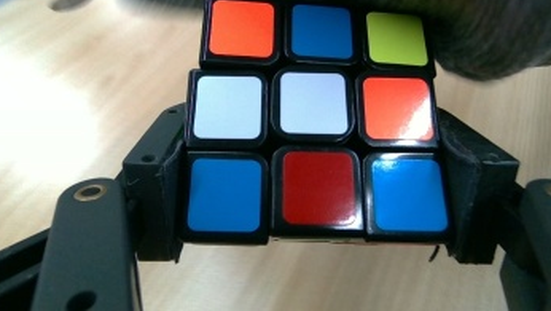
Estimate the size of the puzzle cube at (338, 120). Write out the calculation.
Physical span ≈ 6.0 cm
Opposite edges: (187, 120), (437, 120)
Span in pixels = 437 − 187 = 250 px
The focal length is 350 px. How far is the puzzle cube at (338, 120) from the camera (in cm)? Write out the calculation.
Depth = focal length × physical span ÷ span in pixels = 350 × 6.0 ÷ 250 = 8.4 cm
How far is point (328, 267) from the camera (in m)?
0.175
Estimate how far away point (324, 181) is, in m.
0.079
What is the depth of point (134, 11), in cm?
37.8
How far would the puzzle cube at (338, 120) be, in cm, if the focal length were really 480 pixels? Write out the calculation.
Depth = focal length × physical span ÷ span in pixels = 480 × 6.0 ÷ 250 = 11.5 cm
